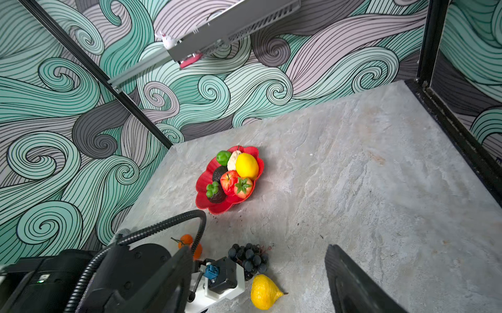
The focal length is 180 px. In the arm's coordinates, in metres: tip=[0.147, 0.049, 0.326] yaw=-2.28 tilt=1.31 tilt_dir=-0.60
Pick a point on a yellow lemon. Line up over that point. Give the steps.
Yellow lemon: pixel (246, 164)
Where the gripper would land: below the image
Offset right in the image ~ -0.138 m
Offset up in the image ~ 0.339 m
Image right, in the arm's axes = (cos(yaw), sin(yaw)) = (cos(-2.28), sin(-2.28)) = (-0.651, -0.759)
Image up, in the arm's axes = (-sin(yaw), cos(yaw)) = (0.759, -0.651)
Move = offset right * image right + offset up * image up = -0.138 * (-0.651, -0.759) + 0.339 * (0.759, -0.651) = (0.347, -0.116) m
Target = tip + move = (0.147, 0.049) + (0.347, -0.116) = (0.494, -0.067) m
Length of the move = sqrt(0.347**2 + (-0.116)**2) = 0.366 m
Already lined up (within 0.02 m)? 0.366 >= 0.02, so no
